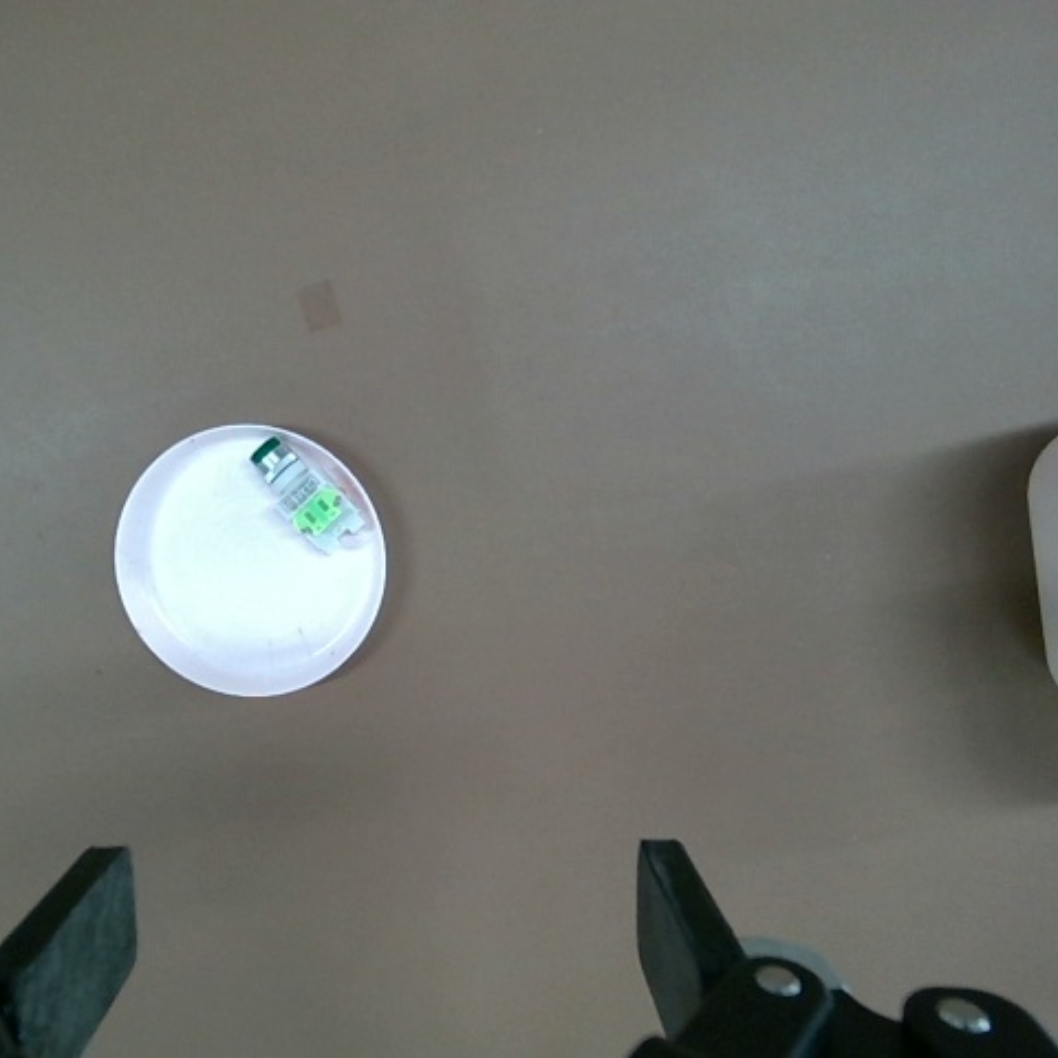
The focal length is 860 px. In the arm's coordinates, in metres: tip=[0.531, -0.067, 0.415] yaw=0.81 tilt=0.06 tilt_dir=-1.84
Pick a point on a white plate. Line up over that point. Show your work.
White plate: pixel (254, 616)
Where the gripper would land: (466, 555)
Error right in the picture: about -0.148 m
Error up in the picture: about -0.040 m
Picture right, in the arm's axes = (cos(yaw), sin(yaw)) = (cos(0.81), sin(0.81)) = (0.689, 0.724)
Picture up, in the arm's axes = (-sin(yaw), cos(yaw)) = (-0.724, 0.689)
Move = error right * picture right + error up * picture up = -0.148 * (0.689, 0.724) + (-0.040) * (-0.724, 0.689) = (-0.073, -0.135) m
New position = tip + move = (0.531, -0.067) + (-0.073, -0.135) = (0.458, -0.202) m
Distance to move = sqrt((-0.073)^2 + (-0.135)^2) = 0.153 m
Lined up already (within 0.02 m)? 0.153 >= 0.02, so no
